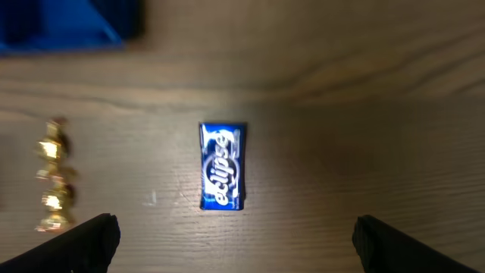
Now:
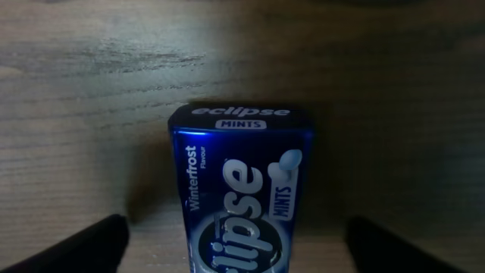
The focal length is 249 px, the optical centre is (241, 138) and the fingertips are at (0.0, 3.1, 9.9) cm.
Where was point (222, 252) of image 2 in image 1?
[214, 173]
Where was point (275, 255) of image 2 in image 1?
[234, 174]
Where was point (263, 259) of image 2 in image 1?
[230, 177]
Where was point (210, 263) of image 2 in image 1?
[209, 178]
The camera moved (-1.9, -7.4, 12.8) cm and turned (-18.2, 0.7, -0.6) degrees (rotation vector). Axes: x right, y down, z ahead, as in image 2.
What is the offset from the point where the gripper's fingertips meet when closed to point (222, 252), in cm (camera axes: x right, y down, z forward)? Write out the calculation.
In image 1: (214, 173)
Lens distortion: small
With the camera's turn undone = (214, 173) rotated by (18.2, -0.7, 0.6) degrees = (211, 93)
Shift in y = 93 − 252 = -159 px
Pixels from centre = 93 − 138 = -45 px
Depth = (focal length × move down − pixels from centre × move ahead) ÷ shift = (249 × (-7.4) − (-45) × 12.8) ÷ (-159) = (-1842.6 − (-576)) ÷ (-159) = -1266.6 ÷ (-159) = 8.0 cm
Right of the camera = (x − centre x) × depth ÷ focal length = (222 − 241) × 8.0 ÷ 249 = -0.6 cm
Down from the camera = (y − centre y) × depth ÷ focal length = (252 − 138) × 8.0 ÷ 249 = 3.7 cm
From the fingertips = (right, down, depth) − fingertips = (-0.6, 3.7, 8.0) − (0.0, 3.1, 9.9) = (-0.6, 0.6, -1.9) cm
Is that point where the fingertips would close? yes
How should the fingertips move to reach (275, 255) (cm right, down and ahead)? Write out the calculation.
In image 1: (234, 174)
Lens distortion: small
With the camera's turn undone = (234, 174) rotated by (18.2, -0.7, 0.6) degrees = (231, 94)
Shift in y = 94 − 255 = -161 px
Pixels from centre = 94 − 138 = -44 px
Depth = (focal length × move down − pixels from centre × move ahead) ÷ shift = (249 × (-7.4) − (-44) × 12.8) ÷ (-161) = (-1842.6 − (-563.2)) ÷ (-161) = -1279.4 ÷ (-161) = 7.9 cm
Right of the camera = (x − centre x) × depth ÷ focal length = (275 − 241) × 7.9 ÷ 249 = 1.1 cm
Down from the camera = (y − centre y) × depth ÷ focal length = (255 − 138) × 7.9 ÷ 249 = 3.7 cm
From the fingertips = (right, down, depth) − fingertips = (1.1, 3.7, 7.9) − (0.0, 3.1, 9.9) = (1.1, 0.6, -2.0) cm
Is that point where the fingertips would close? yes
